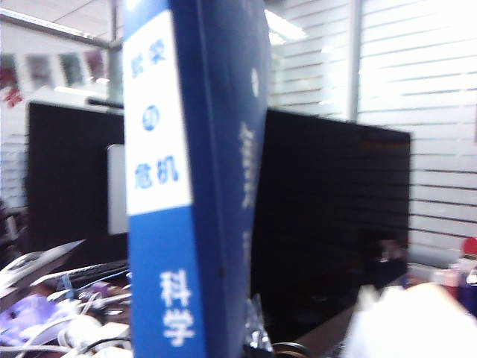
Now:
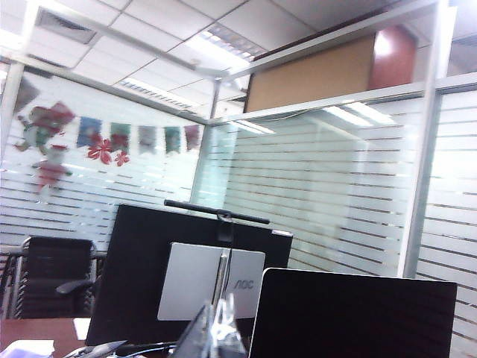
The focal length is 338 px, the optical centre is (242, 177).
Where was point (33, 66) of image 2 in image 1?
out of view
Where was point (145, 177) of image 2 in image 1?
hidden
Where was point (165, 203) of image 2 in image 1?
[88, 100]
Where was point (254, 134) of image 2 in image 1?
hidden
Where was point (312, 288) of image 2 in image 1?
[296, 131]
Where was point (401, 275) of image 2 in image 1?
hidden
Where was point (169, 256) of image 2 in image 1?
[107, 164]
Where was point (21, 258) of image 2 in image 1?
out of view
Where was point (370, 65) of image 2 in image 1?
out of view
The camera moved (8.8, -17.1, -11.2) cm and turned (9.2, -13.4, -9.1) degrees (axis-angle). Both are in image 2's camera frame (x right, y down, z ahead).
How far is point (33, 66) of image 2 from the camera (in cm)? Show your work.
Match in image 1: out of view, so can't triangulate
Depth ≈ 229.4 cm
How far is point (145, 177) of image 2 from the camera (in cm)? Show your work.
Match in image 1: hidden, so can't triangulate
Depth ≈ 269.7 cm
